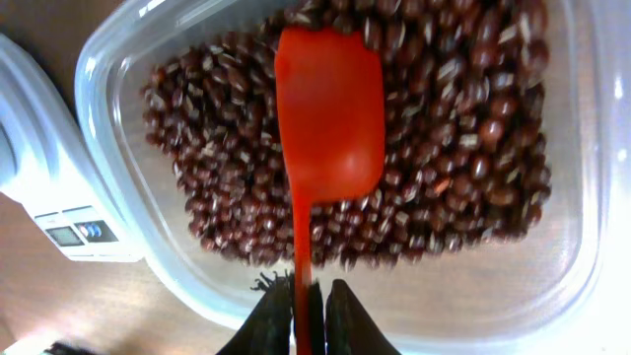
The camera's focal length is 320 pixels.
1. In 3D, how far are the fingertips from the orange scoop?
61 millimetres
